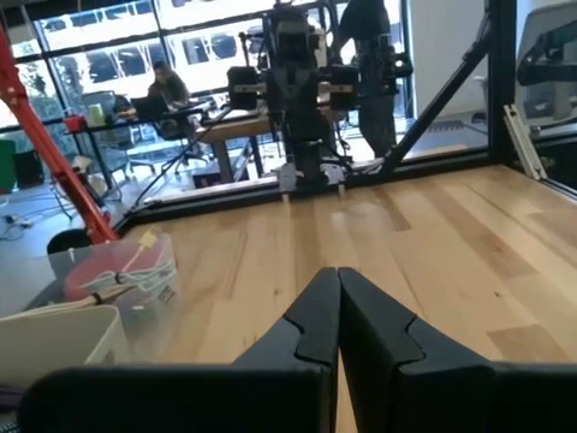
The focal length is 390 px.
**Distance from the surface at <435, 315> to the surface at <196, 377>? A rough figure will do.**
Best guess: 370 millimeters.

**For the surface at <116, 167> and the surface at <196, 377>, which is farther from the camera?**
The surface at <116, 167> is more distant.

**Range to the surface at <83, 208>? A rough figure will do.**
Close to 533 millimeters.

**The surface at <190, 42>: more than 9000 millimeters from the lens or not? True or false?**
False

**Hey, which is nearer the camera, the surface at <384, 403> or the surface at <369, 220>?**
The surface at <384, 403>, I think.

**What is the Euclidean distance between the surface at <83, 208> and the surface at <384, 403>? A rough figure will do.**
Just about 554 millimeters.

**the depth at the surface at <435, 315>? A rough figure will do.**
I'd say 364 millimeters.

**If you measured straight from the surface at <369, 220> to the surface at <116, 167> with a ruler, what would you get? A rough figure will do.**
Estimated: 3951 millimeters.

